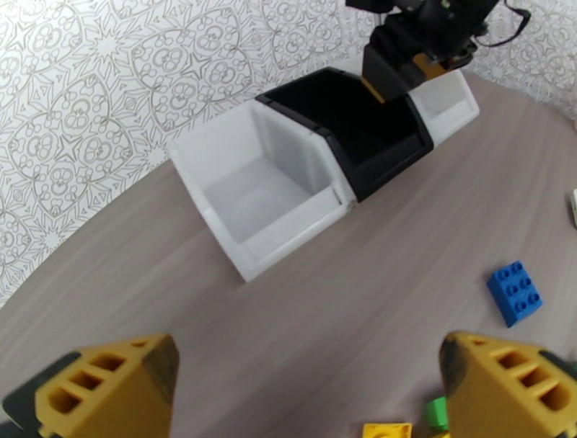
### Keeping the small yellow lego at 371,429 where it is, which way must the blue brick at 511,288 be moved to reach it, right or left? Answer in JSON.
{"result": "left"}

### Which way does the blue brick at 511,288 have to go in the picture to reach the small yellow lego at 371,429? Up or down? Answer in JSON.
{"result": "down"}

